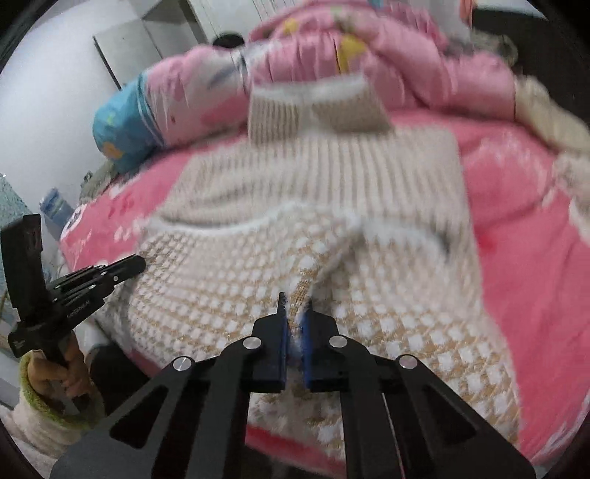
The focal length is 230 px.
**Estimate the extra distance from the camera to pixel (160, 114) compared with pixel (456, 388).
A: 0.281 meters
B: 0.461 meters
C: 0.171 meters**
B

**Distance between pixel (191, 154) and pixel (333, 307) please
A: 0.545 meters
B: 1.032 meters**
A

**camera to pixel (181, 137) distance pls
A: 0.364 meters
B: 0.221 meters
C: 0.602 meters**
C

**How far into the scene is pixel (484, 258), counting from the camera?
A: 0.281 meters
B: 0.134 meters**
B

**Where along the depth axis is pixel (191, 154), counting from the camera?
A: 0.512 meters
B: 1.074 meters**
A

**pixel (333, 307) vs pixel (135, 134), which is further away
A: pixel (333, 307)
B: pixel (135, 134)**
B

